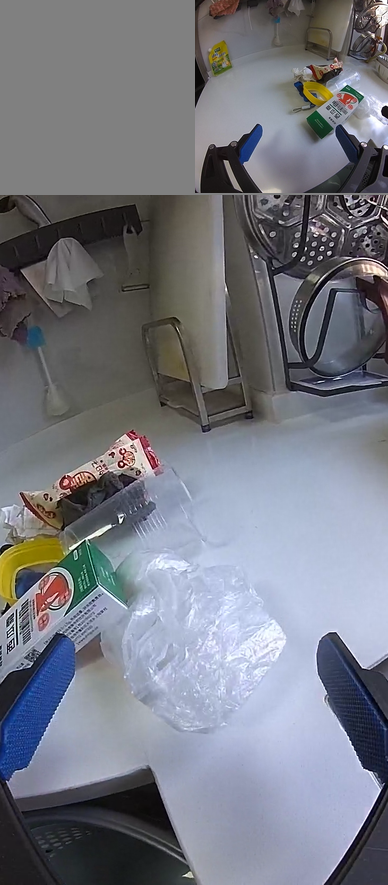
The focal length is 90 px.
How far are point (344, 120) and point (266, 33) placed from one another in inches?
21.16

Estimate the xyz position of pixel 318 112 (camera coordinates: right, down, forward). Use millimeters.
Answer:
(51, 30, 162)

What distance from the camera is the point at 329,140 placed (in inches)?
5.65

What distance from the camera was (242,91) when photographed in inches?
10.27

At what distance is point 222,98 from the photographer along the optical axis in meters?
0.24

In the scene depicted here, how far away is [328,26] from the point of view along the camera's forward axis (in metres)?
0.33

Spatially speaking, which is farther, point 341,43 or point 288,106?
point 341,43

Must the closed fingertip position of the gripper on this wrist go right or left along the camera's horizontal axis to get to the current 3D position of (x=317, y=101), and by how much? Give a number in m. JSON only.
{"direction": "right", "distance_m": 0.043}

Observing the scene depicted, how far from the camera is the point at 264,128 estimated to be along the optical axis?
16.9 centimetres

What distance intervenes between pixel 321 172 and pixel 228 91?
1.134 feet

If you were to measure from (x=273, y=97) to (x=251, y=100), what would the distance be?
61 millimetres

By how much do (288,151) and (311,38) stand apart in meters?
0.58

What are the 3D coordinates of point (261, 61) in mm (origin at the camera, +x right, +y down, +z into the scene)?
(-158, -181, 432)

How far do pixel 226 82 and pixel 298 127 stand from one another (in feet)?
1.16

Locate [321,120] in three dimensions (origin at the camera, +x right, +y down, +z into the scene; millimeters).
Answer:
(54, 43, 151)

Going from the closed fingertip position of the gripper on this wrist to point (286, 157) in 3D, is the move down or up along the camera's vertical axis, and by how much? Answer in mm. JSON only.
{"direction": "down", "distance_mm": 63}

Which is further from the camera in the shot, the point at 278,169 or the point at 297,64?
the point at 297,64

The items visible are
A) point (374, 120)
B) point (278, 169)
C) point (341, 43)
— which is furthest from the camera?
point (341, 43)

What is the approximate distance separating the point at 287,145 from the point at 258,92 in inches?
6.63

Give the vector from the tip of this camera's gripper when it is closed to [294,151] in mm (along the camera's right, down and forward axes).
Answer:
(-7, 54, 6)

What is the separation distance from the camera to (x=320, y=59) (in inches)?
16.93

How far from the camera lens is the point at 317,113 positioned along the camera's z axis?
0.532ft

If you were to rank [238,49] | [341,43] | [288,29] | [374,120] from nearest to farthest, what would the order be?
[374,120] < [341,43] < [238,49] < [288,29]

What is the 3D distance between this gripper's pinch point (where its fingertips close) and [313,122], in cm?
4.1

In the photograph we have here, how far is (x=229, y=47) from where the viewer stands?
364mm

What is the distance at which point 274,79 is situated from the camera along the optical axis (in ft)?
0.97

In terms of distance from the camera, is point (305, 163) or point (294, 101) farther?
point (294, 101)
